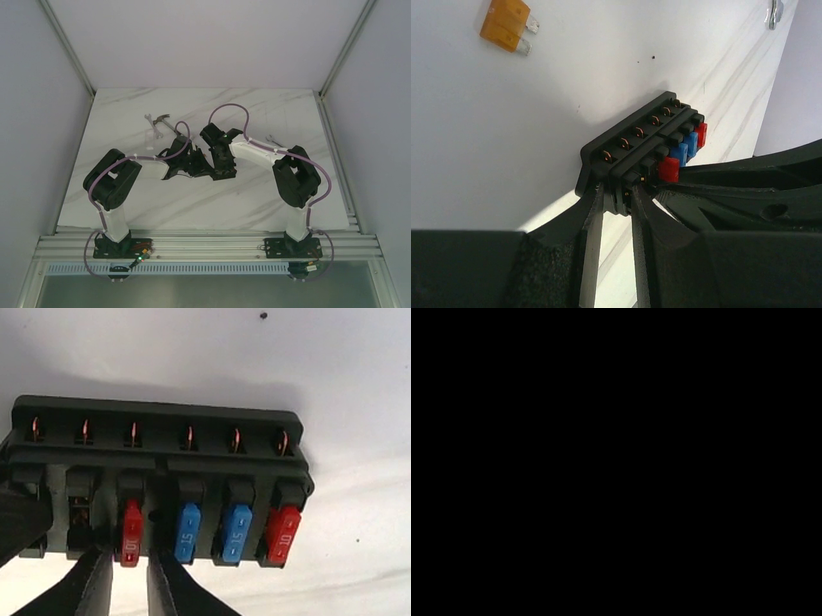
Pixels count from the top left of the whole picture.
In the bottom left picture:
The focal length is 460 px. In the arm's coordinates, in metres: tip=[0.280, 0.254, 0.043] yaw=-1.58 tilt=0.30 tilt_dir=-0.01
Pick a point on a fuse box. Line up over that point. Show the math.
Fuse box: pixel (157, 480)
Spot straight below the gripper: (120, 556)
Gap right in the picture ≈ 0.012 m
Gap up in the picture ≈ 0.025 m
Picture right, in the arm's axes = (cos(yaw), sin(yaw)) = (cos(-1.58), sin(-1.58)) = (-0.009, -1.000)
Picture up, in the arm's axes = (-sin(yaw), cos(yaw)) = (1.000, -0.009)
Move = gap right · picture right + gap up · picture up = 0.012 · (-0.009, -1.000) + 0.025 · (1.000, -0.009) = (0.025, -0.012) m
New position = tip + move = (0.280, 0.254) + (0.025, -0.012) = (0.305, 0.242) m
Length of the move = √(0.025² + (-0.012)²) = 0.028 m
Lined up before moving (within 0.02 m)? 0.028 ≥ 0.02, so no
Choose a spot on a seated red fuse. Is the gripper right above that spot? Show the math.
Seated red fuse: pixel (131, 531)
Spot straight below the gripper: (120, 556)
Gap right in the picture ≈ 0.004 m
Gap up in the picture ≈ 0.014 m
Picture right, in the arm's axes = (cos(yaw), sin(yaw)) = (cos(-1.58), sin(-1.58)) = (-0.009, -1.000)
Picture up, in the arm's axes = (-sin(yaw), cos(yaw)) = (1.000, -0.009)
Move = gap right · picture right + gap up · picture up = 0.004 · (-0.009, -1.000) + 0.014 · (1.000, -0.009) = (0.014, -0.004) m
New position = tip + move = (0.280, 0.254) + (0.014, -0.004) = (0.294, 0.250) m
Length of the move = √(0.014² + (-0.004)²) = 0.015 m
Lined up (within 0.02 m)? 0.015 < 0.02, so yes
